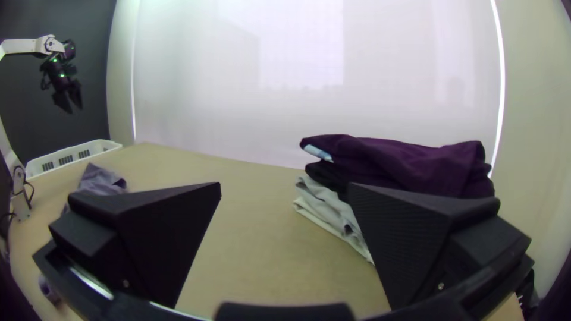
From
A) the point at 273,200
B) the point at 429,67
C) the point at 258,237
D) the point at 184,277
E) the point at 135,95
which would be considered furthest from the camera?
the point at 135,95

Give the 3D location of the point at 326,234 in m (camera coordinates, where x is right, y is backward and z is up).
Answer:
(0.067, -0.303, -0.161)

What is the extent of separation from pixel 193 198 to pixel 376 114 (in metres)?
0.640

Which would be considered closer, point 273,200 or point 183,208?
point 183,208

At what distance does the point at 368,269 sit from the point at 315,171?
0.633ft

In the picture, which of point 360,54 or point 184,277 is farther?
point 360,54

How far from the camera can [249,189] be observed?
458 mm

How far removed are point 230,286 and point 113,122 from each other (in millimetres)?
1718

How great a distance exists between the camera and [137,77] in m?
0.982

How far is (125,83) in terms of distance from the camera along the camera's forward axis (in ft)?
3.442

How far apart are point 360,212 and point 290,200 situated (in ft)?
1.126

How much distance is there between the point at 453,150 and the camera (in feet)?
0.681

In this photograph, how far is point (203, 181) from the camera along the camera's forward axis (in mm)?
482

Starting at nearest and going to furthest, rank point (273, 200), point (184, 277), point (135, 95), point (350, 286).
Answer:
point (184, 277)
point (350, 286)
point (273, 200)
point (135, 95)

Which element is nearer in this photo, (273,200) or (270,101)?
(273,200)

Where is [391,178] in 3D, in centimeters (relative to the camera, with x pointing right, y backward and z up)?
(13.1, -22.6, -5.2)

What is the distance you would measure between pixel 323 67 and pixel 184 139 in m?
0.712

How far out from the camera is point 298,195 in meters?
0.439

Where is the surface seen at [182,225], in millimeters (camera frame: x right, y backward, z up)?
(-41, -67, -35)

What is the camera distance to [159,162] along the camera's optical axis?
1.926 feet

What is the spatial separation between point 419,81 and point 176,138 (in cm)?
107.1

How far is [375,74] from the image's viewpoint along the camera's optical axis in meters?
0.591

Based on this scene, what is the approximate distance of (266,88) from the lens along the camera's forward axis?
71.6cm
